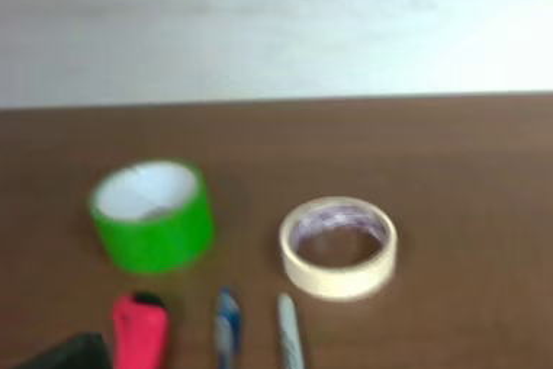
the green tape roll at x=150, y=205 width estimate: 0.08 m.
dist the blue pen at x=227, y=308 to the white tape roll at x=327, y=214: 0.12 m.
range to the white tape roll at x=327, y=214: 0.40 m.
